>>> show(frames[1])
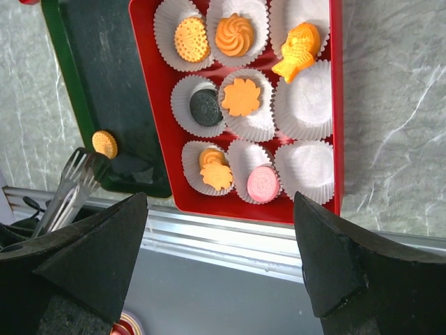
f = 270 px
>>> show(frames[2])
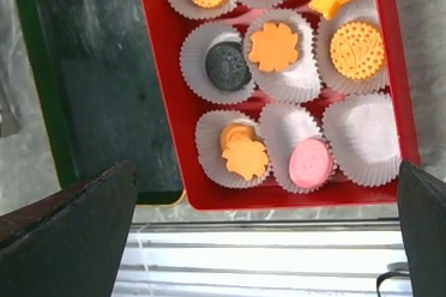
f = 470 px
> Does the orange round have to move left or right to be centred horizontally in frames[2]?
left
